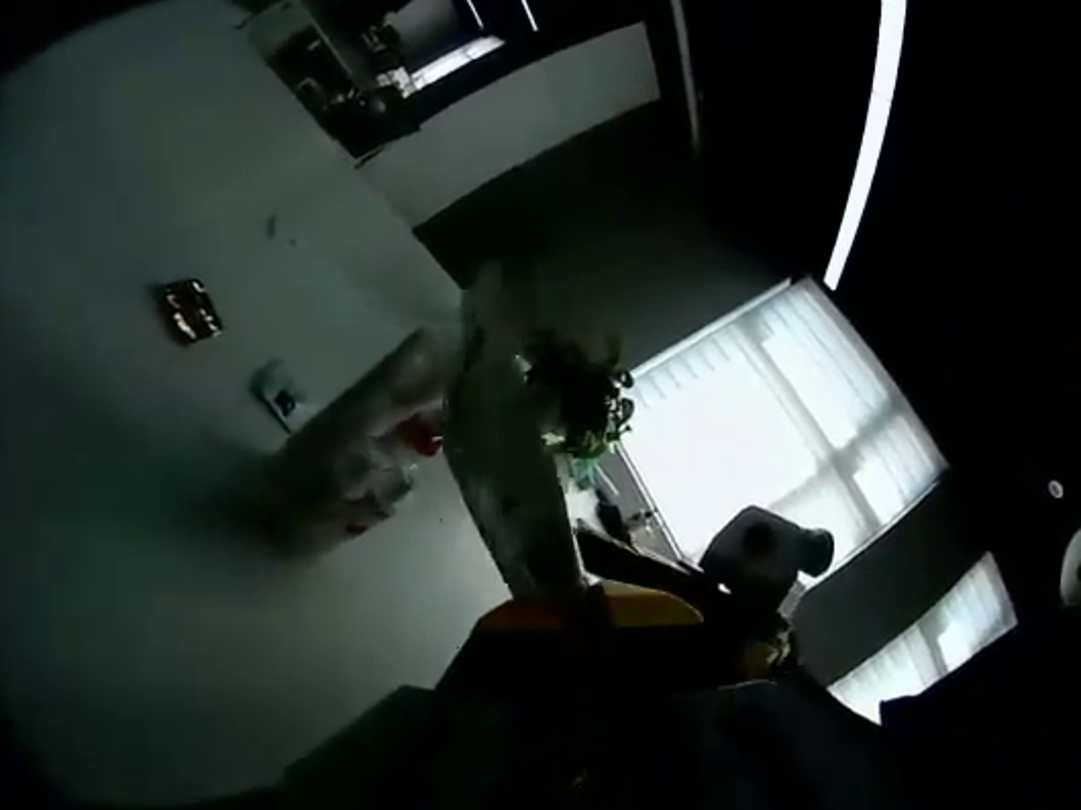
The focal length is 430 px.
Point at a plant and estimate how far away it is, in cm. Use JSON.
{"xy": [580, 388], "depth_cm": 116.2}
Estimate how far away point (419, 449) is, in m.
0.315
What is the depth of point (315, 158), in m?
0.669
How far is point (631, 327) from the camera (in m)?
2.879
